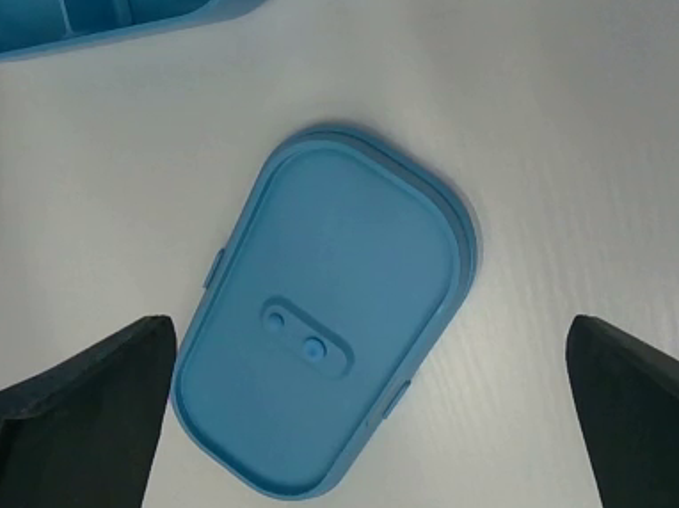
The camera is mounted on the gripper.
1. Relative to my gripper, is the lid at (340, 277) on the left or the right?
left
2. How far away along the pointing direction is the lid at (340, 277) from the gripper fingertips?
about 9.8 cm
